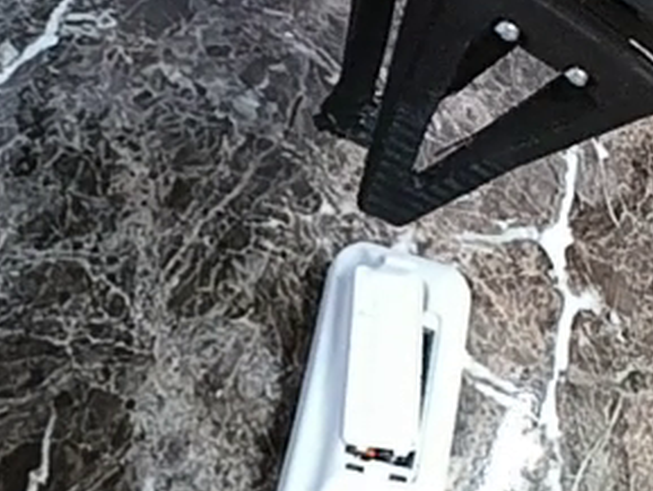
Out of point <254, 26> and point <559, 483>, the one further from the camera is point <254, 26>.
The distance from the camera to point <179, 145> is 27.7 centimetres.
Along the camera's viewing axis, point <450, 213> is 29.3 centimetres out.
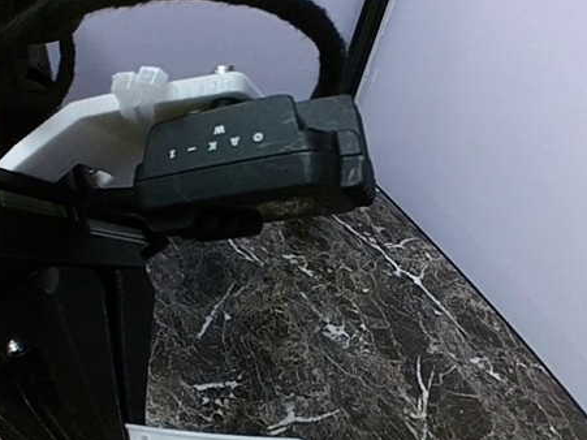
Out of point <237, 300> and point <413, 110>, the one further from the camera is point <413, 110>.
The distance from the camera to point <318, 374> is 39.8 centimetres.
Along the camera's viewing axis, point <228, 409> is 34.4 centimetres out.
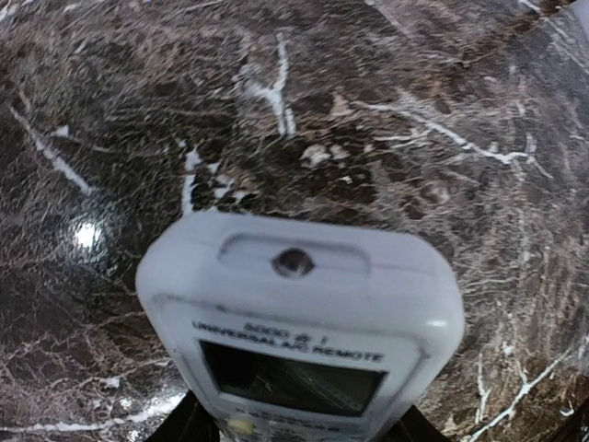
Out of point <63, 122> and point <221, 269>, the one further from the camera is point <63, 122>.
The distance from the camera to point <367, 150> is 18.1 centimetres.
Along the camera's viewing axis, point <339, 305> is 3.9 centimetres out.
